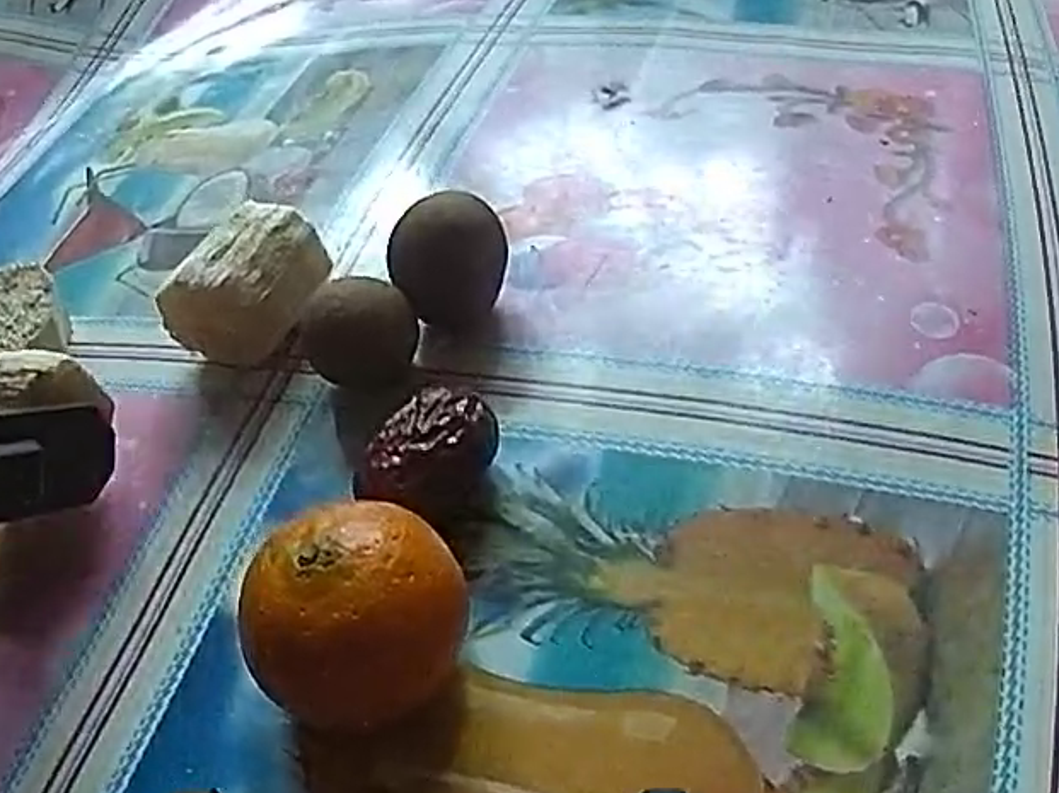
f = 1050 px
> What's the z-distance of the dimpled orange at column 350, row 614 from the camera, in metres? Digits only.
0.141
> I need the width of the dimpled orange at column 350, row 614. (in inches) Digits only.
1.3
